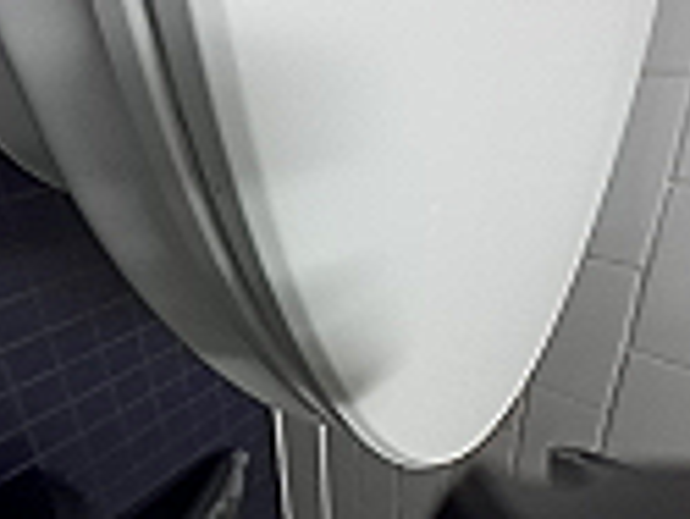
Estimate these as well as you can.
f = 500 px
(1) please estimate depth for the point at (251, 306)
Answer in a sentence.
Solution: The depth of the point at (251, 306) is 147 mm.
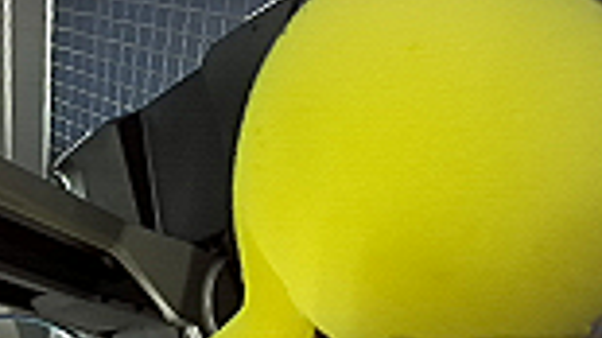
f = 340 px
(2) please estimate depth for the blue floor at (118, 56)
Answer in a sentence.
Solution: The depth of the blue floor at (118, 56) is 867 mm.
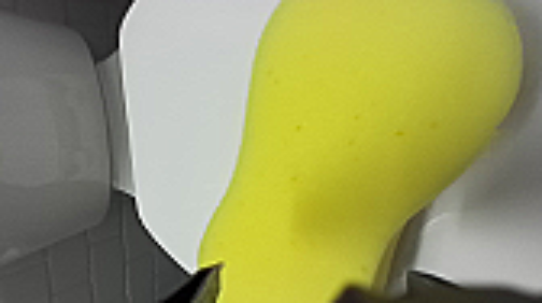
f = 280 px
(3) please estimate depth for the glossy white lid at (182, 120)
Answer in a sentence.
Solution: The depth of the glossy white lid at (182, 120) is 304 mm.
